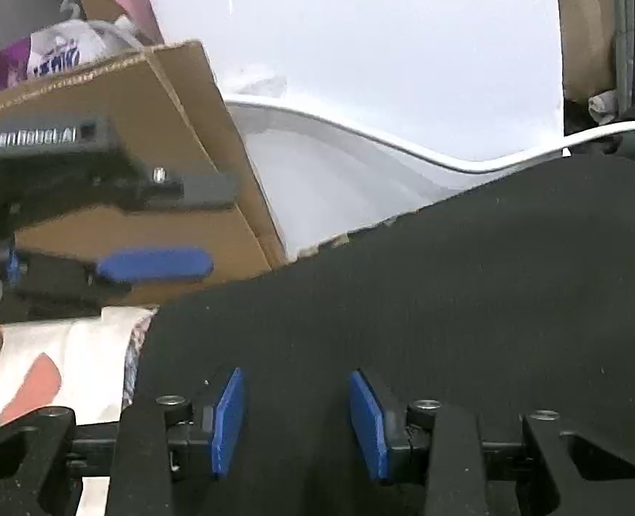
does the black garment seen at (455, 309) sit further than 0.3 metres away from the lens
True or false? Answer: False.
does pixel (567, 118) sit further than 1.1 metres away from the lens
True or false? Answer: False.
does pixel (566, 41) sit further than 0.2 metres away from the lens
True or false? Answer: True.
